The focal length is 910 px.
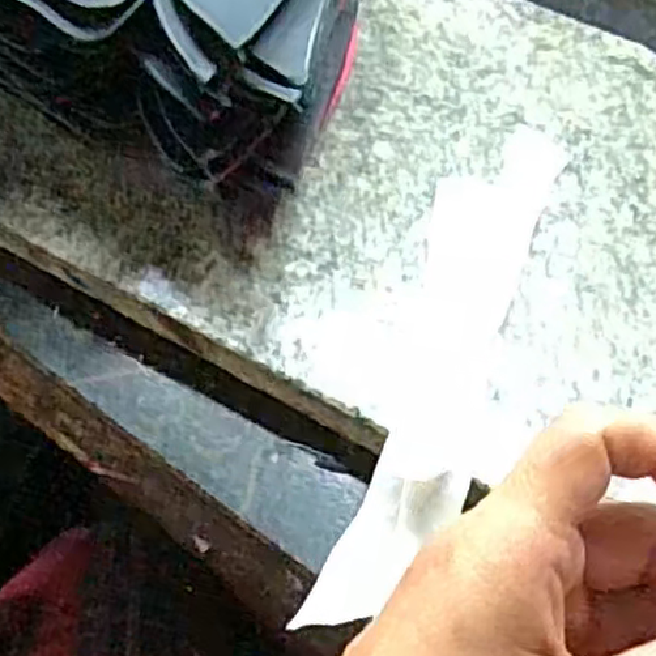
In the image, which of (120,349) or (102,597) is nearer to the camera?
(120,349)

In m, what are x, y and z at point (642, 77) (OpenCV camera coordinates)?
(0.154, -0.123, 0.465)

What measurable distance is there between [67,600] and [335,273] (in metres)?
0.295

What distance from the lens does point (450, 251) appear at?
389mm

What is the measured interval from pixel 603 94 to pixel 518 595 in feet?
1.046

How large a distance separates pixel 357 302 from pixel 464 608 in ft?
0.604

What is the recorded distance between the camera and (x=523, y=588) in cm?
20.4

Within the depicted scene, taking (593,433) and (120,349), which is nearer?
(593,433)

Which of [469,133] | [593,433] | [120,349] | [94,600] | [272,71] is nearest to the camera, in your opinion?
[593,433]

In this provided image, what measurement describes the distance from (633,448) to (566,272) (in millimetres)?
179

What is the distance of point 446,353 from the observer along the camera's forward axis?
359 millimetres

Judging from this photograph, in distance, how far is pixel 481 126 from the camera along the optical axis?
0.435 metres

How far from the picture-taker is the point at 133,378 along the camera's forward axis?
36.3 centimetres

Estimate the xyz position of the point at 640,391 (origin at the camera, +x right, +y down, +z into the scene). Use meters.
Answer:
(0.119, 0.024, 0.356)

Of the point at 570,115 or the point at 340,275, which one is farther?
the point at 570,115

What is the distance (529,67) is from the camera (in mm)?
462

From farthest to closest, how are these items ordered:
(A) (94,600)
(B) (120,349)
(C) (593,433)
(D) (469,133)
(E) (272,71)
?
(A) (94,600) > (D) (469,133) > (B) (120,349) > (E) (272,71) > (C) (593,433)

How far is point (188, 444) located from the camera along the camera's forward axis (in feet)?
1.149

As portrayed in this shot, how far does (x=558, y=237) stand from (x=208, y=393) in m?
0.164

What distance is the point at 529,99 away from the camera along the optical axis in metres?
0.448

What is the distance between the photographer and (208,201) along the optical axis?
1.285 feet

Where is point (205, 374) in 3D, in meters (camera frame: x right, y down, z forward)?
(-0.050, 0.019, 0.368)
